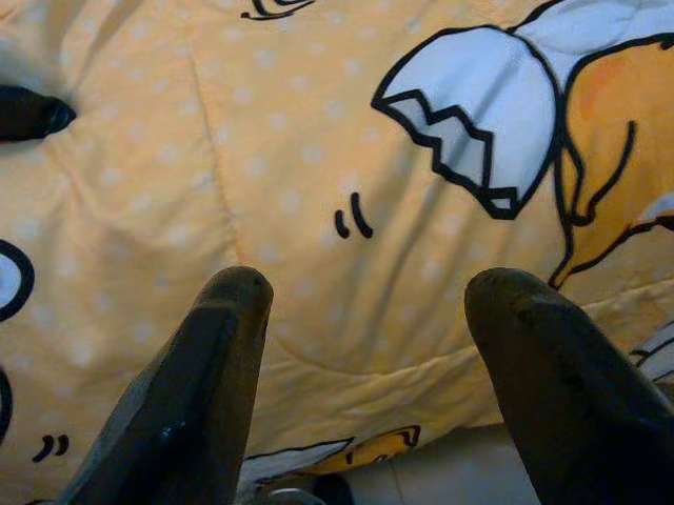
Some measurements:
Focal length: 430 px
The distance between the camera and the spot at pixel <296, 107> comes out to 25.1 cm.
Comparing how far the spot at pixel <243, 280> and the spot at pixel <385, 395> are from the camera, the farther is the spot at pixel <385, 395>.
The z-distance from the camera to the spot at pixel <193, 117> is 25.8 cm.
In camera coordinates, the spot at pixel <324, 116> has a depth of 24.8 cm.
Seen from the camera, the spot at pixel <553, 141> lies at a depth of 25.6 cm.
